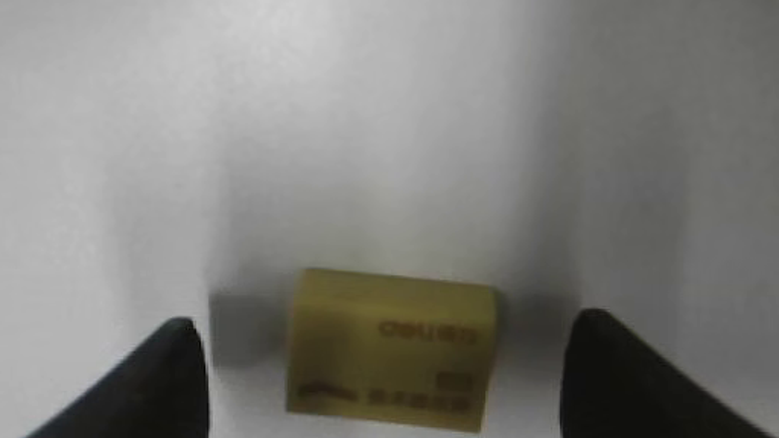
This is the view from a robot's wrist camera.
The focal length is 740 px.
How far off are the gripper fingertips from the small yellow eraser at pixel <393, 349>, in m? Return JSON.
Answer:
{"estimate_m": 0.009}
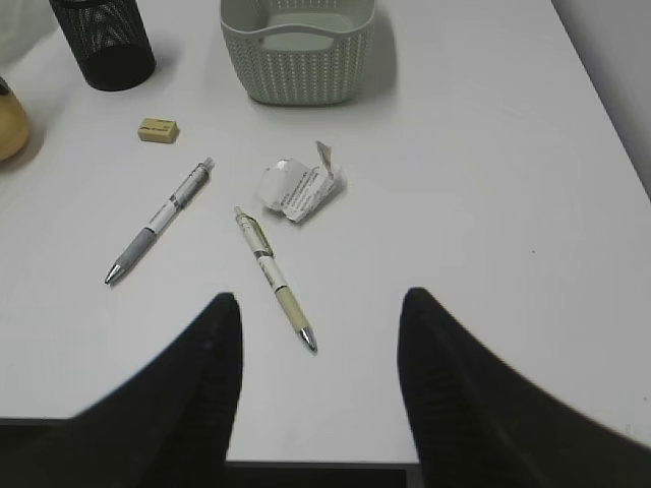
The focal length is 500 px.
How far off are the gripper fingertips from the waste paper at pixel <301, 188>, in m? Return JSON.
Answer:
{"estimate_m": 0.311}
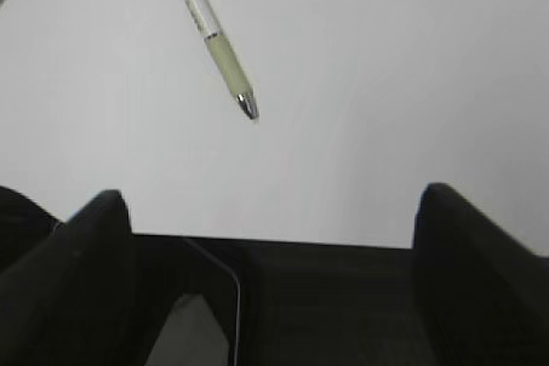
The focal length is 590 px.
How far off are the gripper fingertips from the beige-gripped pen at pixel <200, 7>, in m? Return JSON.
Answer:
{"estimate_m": 0.243}
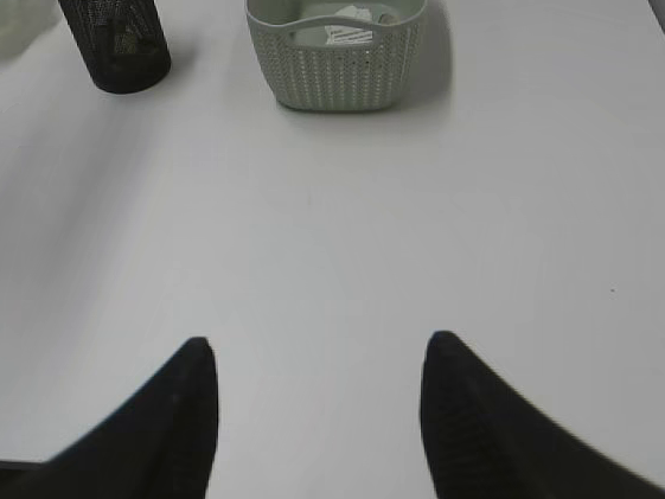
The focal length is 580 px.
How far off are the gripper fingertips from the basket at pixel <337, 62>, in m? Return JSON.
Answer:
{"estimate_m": 0.394}
